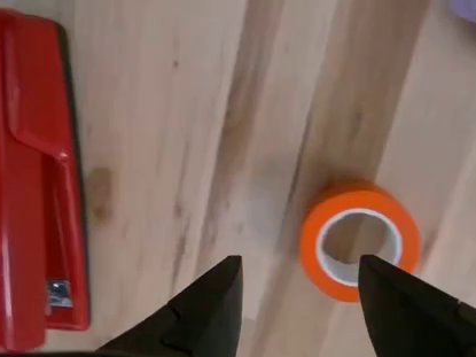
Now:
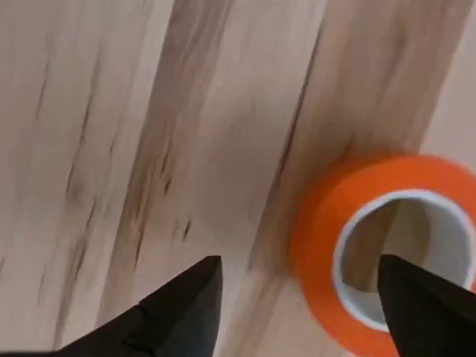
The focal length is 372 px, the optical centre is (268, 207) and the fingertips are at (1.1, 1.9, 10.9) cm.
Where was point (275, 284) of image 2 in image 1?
[292, 258]
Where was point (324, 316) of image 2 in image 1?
[314, 278]
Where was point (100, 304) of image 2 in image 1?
[194, 268]
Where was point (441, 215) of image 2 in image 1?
[380, 223]
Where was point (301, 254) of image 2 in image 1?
[302, 243]
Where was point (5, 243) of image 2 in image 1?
[143, 240]
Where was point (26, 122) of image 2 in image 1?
[152, 174]
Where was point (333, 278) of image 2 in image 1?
[318, 257]
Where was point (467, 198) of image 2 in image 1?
[395, 216]
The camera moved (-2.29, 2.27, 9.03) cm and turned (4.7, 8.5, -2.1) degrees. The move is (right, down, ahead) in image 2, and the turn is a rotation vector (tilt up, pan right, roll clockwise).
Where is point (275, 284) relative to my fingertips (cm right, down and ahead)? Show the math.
Same point in image 1: (292, 258)
Lens distortion: small
With the camera's turn undone = (292, 258) rotated by (-4.7, -8.5, 2.1) degrees = (234, 290)
Shift in x = 234 - 275 = -41 px
Pixels from centre = 234 - 268 = -34 px
Depth = (focal length * move right - pixels from centre * move ahead) / shift = (372 * (-2.29) - (-34) * 9.03) / (-41) = (-851.88 - (-307.02)) / (-41) = -544.86 / (-41) = 13.3 cm
Right of the camera = (x - centre x) * depth / focal length = (275 - 268) * 13.3 / 372 = 0.3 cm
Down from the camera = (y - centre y) * depth / focal length = (284 - 207) * 13.3 / 372 = 2.8 cm
From the fingertips = (right, down, depth) - fingertips = (0.3, 2.8, 13.3) - (1.1, 1.9, 10.9) = (-0.8, 0.9, 2.4) cm
Would the fingertips close on that exact spot? no
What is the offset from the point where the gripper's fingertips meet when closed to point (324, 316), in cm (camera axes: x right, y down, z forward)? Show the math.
Same point in image 1: (314, 278)
Lens distortion: small
With the camera's turn undone = (314, 278) rotated by (-4.7, -8.5, 2.1) degrees = (256, 310)
Shift in x = 256 - 324 = -68 px
Pixels from centre = 256 - 268 = -12 px
Depth = (focal length * move right - pixels from centre * move ahead) / shift = (372 * (-2.29) - (-12) * 9.03) / (-68) = (-851.88 - (-108.36)) / (-68) = -743.52 / (-68) = 10.9 cm
Right of the camera = (x - centre x) * depth / focal length = (324 - 268) * 10.9 / 372 = 1.6 cm
Down from the camera = (y - centre y) * depth / focal length = (316 - 207) * 10.9 / 372 = 3.2 cm
From the fingertips = (right, down, depth) - fingertips = (1.6, 3.2, 10.9) - (1.1, 1.9, 10.9) = (0.5, 1.3, 0.0) cm
Would the fingertips close on that exact spot? maybe
